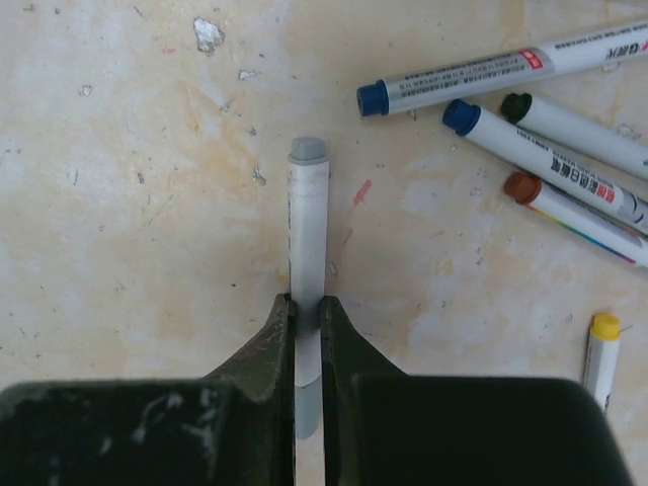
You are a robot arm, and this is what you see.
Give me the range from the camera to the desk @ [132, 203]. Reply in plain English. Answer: The desk @ [132, 203] appears at a camera distance of 12.9 cm.
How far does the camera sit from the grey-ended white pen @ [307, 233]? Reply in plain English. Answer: Looking through the camera, the grey-ended white pen @ [307, 233] is about 13.0 cm away.
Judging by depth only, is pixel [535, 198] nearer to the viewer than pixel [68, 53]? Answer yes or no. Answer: No
